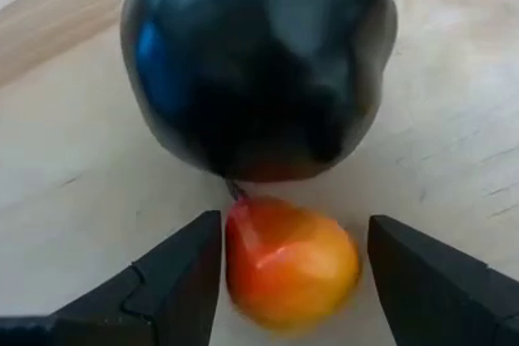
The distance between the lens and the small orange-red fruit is 9.6cm.
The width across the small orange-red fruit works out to 3.1cm.
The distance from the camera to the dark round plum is 6.9cm.
